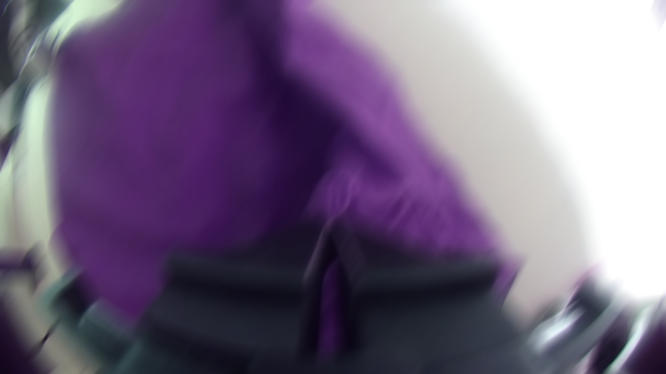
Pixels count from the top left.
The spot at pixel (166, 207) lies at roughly 14cm from the camera.
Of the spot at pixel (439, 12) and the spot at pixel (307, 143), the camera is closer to the spot at pixel (307, 143).
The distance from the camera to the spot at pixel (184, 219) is 14cm.
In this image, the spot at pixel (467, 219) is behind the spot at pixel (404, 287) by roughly 12cm.
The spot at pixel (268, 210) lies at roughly 15cm from the camera.
